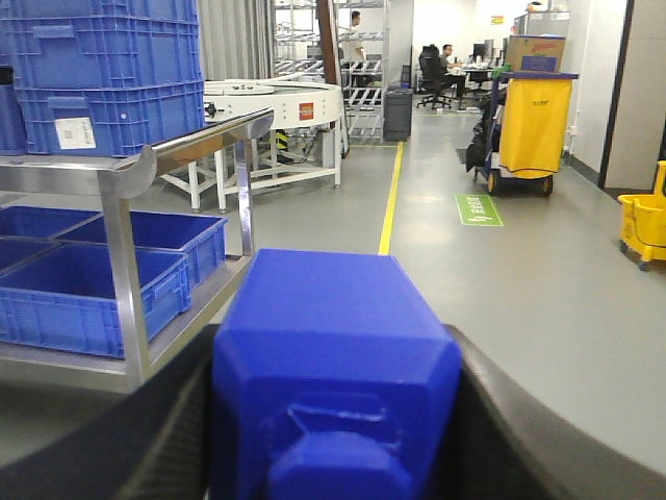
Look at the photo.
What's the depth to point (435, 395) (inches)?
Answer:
Approximately 3.4 inches.
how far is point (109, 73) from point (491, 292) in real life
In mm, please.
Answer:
Approximately 1953 millimetres.
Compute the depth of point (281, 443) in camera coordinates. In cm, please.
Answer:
Approximately 8.3 centimetres.
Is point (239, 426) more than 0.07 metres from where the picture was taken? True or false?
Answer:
True.
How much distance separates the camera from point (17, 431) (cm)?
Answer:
Approximately 159.9 centimetres.
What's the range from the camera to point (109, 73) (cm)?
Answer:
Approximately 119.8 centimetres.
